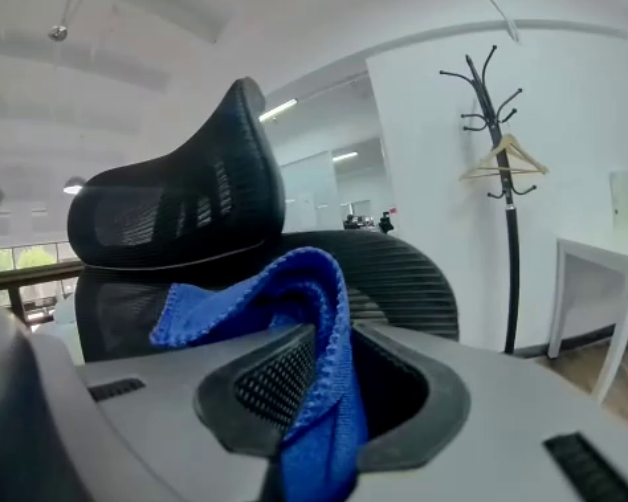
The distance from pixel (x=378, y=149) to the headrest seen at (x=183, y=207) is 134 inches.
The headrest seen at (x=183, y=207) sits 6 inches from the camera.
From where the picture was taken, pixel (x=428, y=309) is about 4 inches away.
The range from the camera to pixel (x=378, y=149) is 115 inches.
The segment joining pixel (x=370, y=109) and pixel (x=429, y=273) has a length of 138 inches.
